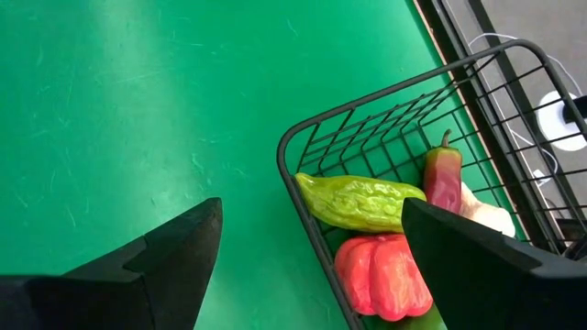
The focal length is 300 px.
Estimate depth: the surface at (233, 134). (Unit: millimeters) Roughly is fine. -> 301 mm.
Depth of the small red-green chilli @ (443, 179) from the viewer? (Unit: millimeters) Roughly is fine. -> 282 mm.
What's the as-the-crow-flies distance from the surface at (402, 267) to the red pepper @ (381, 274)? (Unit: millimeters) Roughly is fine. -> 17 mm.
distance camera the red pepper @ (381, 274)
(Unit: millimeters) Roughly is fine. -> 226 mm.
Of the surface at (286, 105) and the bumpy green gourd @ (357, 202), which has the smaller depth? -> The bumpy green gourd @ (357, 202).
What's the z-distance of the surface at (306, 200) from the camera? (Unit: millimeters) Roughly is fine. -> 263 mm.
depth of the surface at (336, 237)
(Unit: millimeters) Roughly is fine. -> 297 mm.
